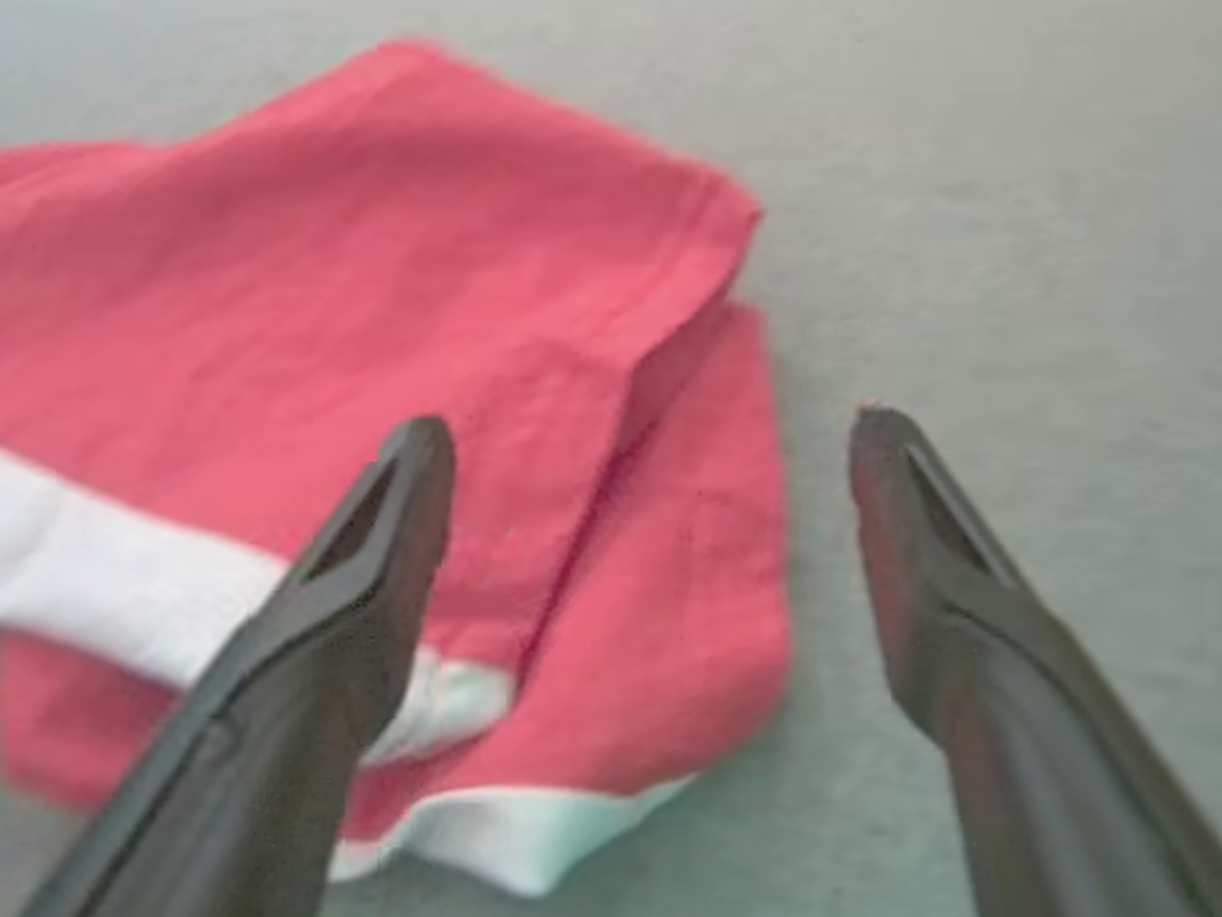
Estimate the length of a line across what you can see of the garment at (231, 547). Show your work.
True size ≈ 17.4 cm
Edge pixels: (14, 782), (619, 129)
Size in pixels = √((619 − 14)² + (782 − 129)²) = 890 px
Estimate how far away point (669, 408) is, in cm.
20.3
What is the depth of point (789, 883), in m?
0.166
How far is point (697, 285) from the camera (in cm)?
21.0
